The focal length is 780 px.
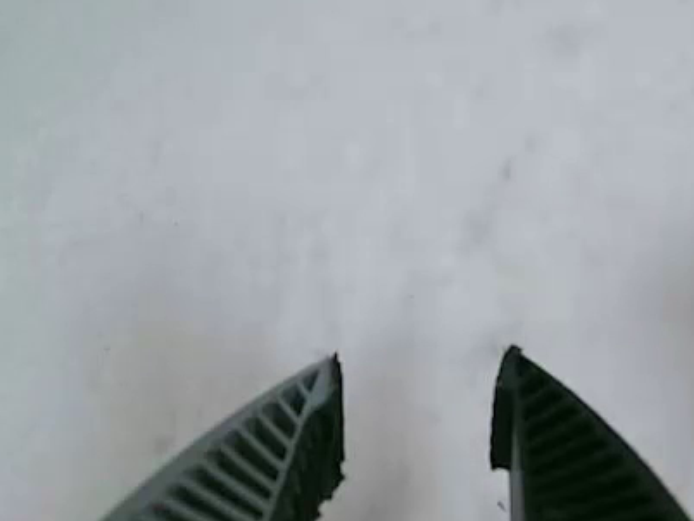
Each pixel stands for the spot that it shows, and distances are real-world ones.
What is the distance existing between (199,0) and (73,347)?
119mm

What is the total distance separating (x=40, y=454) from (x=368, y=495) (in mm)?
88

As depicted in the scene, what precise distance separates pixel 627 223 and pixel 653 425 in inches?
1.81

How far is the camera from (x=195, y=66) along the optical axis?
9.60 inches

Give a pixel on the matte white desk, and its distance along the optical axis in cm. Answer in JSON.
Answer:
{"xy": [353, 31], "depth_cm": 22.8}

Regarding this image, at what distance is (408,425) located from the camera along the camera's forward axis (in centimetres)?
17.3

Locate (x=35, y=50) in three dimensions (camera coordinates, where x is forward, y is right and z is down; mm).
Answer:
(273, -107, -72)

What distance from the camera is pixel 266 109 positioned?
0.227 m

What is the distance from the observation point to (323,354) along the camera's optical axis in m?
0.187

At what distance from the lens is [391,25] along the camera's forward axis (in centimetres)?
22.4

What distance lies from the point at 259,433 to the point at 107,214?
5.36 inches

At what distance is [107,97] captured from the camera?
9.89 inches

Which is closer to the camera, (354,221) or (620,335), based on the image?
(620,335)

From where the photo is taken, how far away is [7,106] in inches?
10.45

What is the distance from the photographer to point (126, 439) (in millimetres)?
196

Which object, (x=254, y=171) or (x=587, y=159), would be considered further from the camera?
(x=254, y=171)

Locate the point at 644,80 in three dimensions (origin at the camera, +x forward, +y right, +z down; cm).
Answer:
(18.9, 7.4, -4.5)

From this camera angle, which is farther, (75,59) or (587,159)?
(75,59)
